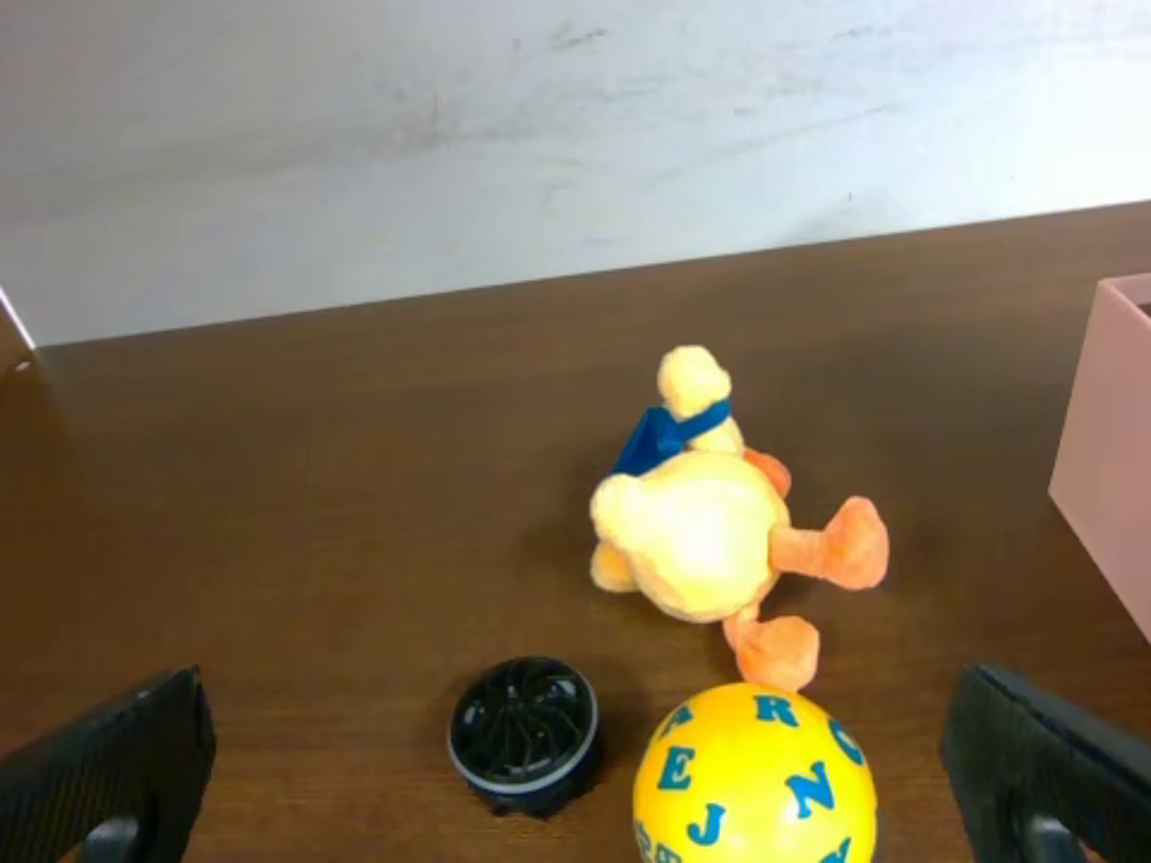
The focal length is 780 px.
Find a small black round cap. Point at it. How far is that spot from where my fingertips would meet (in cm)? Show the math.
Where the fingertips would meet: at (575, 709), depth ≈ 9.5 cm
Small black round cap: at (523, 732), depth ≈ 26.0 cm
Forward = object depth − fingertip depth = 26.0 − 9.5 = 16.5 cm
Right of the fingertips ≈ -1.9 cm
Down from the fingertips ≈ 6.6 cm
Straight-line distance = √(forward² + right² + down²) = √(16.5² + (-1.9)² + 6.6²) = 17.9 cm
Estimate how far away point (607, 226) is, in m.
0.602
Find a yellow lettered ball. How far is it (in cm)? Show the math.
Location: (754, 782)
Opposite edges: (639, 773), (869, 773)
Apparent size = 869 − 639 = 230 px
Actual size ≈ 6.4 cm
Distance from the camera = focal length × actual size / apparent size = 780 × 6.4 / 230 = 21.7 cm
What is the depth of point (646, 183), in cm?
58.2
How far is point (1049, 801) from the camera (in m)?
0.075
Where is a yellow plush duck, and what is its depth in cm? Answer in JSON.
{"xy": [701, 542], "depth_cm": 28.5}
